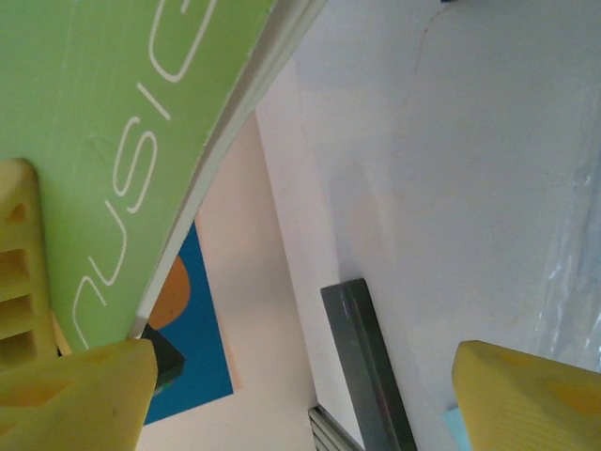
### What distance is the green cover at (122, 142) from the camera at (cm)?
7.6 centimetres

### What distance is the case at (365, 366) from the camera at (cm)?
35.9 centimetres

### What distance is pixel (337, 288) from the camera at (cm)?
38.3 centimetres

